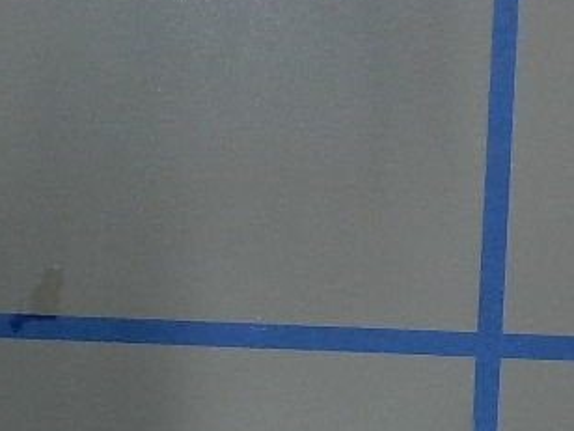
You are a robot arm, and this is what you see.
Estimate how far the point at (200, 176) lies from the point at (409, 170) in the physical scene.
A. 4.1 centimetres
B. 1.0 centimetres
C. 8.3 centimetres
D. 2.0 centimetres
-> C
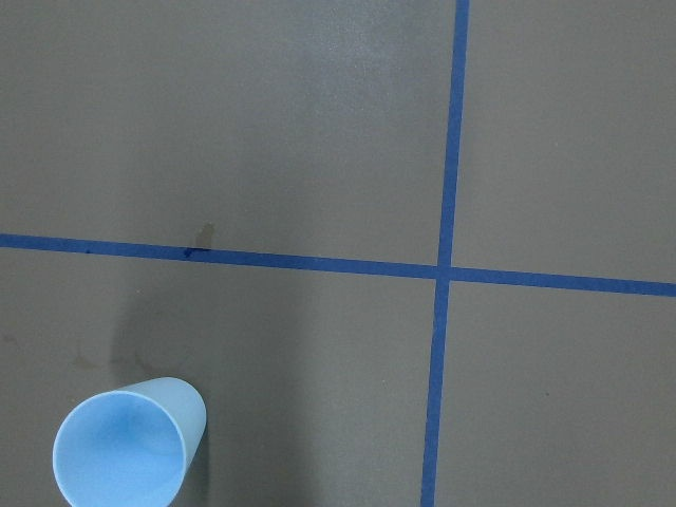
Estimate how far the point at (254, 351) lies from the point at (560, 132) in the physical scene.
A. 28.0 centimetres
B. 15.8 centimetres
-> A
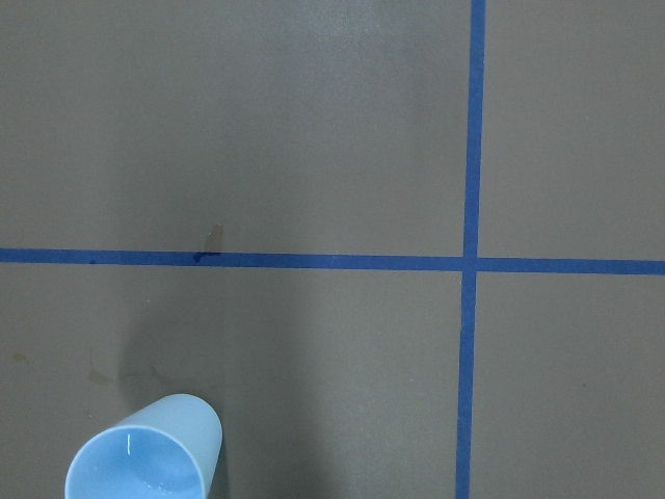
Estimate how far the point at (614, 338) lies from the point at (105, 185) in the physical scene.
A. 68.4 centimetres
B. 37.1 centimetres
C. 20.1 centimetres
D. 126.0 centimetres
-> B
